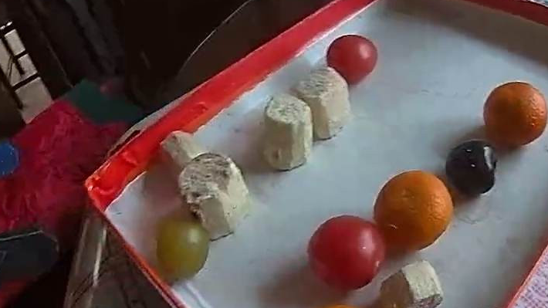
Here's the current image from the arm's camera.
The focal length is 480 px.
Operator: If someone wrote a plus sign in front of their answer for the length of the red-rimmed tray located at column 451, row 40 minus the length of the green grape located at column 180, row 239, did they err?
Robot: no
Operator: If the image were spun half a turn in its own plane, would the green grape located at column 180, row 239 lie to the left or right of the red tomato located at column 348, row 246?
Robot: right
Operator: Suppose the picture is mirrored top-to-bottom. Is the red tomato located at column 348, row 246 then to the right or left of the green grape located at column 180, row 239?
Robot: right
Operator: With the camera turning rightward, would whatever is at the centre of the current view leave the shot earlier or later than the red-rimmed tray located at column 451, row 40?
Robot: earlier
